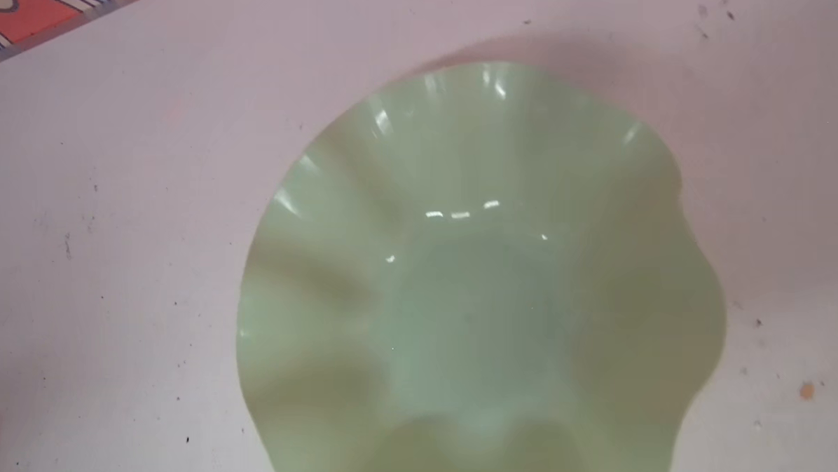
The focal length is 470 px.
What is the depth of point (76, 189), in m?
0.405
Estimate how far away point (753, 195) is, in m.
0.246
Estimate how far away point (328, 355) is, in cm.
27.0
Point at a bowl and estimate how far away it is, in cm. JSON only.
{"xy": [483, 301], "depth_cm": 27.7}
